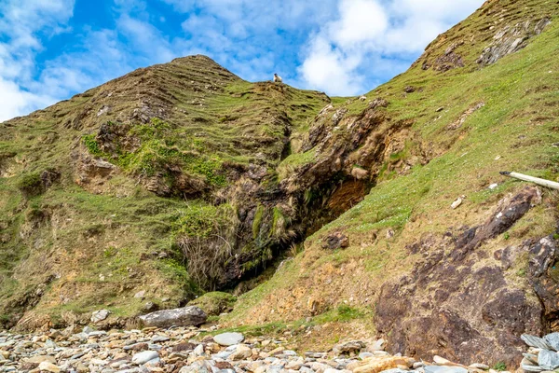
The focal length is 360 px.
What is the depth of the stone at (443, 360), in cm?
679.7
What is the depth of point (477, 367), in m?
6.473
